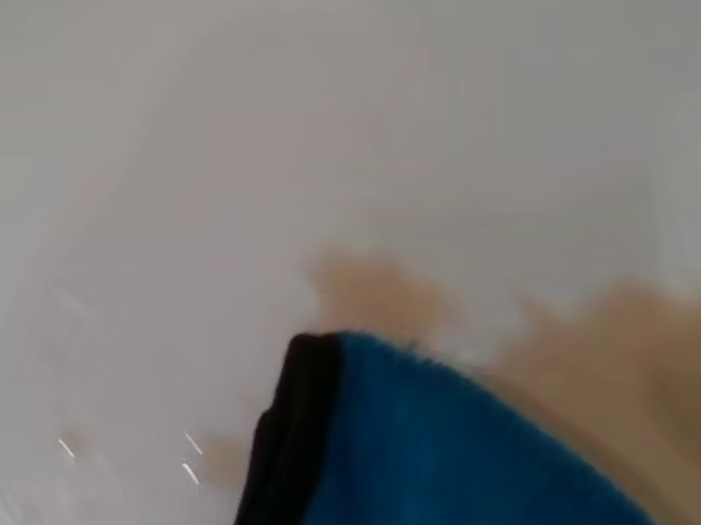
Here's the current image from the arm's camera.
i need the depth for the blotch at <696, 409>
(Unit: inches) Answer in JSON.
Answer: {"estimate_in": 8.2}
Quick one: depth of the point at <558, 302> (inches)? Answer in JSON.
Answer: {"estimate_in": 8.4}
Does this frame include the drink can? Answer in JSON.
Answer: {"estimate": false}
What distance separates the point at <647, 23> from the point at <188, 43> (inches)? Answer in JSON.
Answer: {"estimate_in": 3.9}
